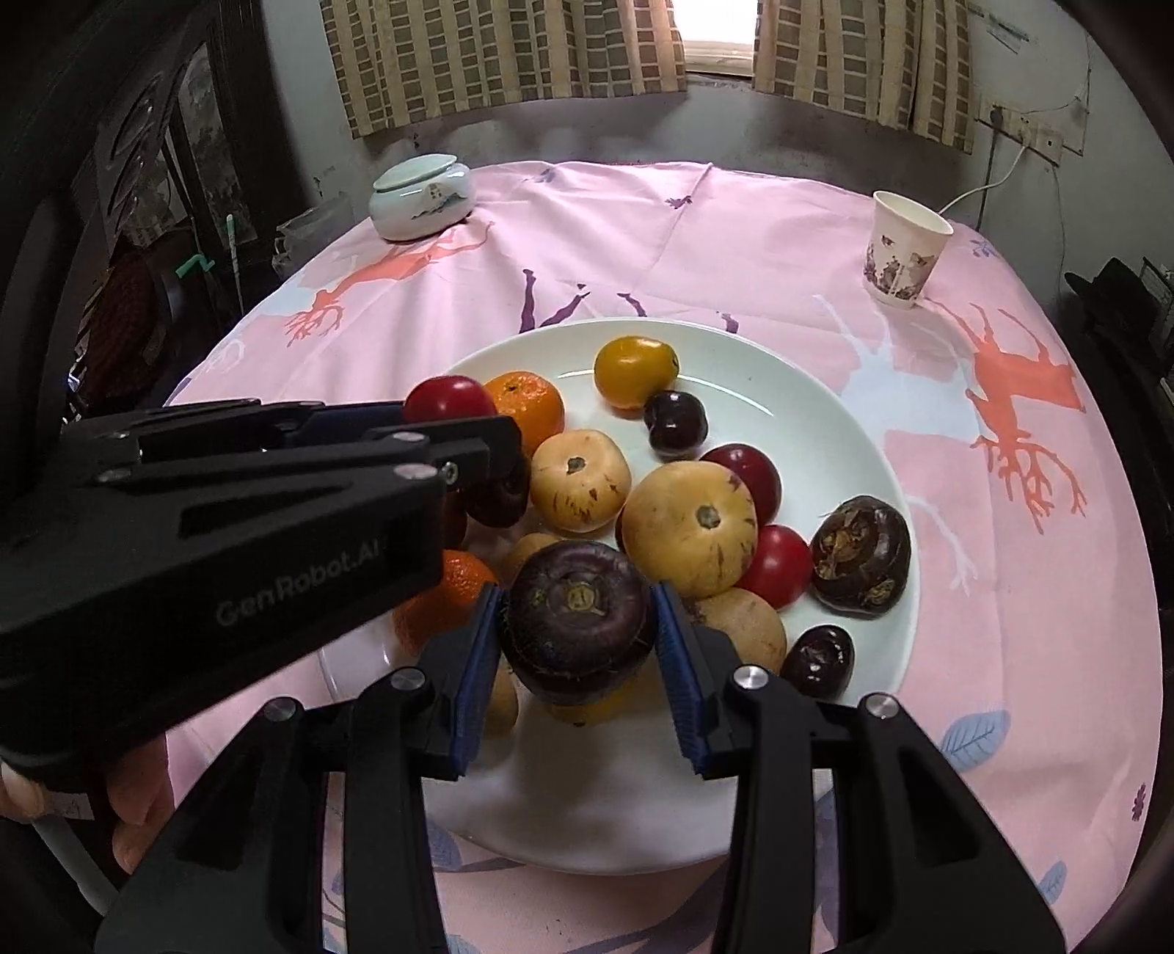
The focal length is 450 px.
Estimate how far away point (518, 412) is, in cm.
20.0
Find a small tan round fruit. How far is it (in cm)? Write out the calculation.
Position in the image: (690, 525)
Edges: (690, 461), (690, 598)
Span in pixels = 598 − 461 = 137 px
True span ≈ 4.4 cm
Depth = focal length × true span / span in pixels = 450 × 4.4 / 137 = 14.5 cm
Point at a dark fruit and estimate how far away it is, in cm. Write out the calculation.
Position in the image: (580, 614)
Edges: (513, 667), (638, 573)
Span in pixels = √((638 − 513)² + (667 − 573)²) = 156 px
True span ≈ 3.9 cm
Depth = focal length × true span / span in pixels = 450 × 3.9 / 156 = 11.2 cm
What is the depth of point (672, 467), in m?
0.15
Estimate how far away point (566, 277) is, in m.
0.34
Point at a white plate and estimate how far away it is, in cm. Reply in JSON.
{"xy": [605, 800], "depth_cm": 13.0}
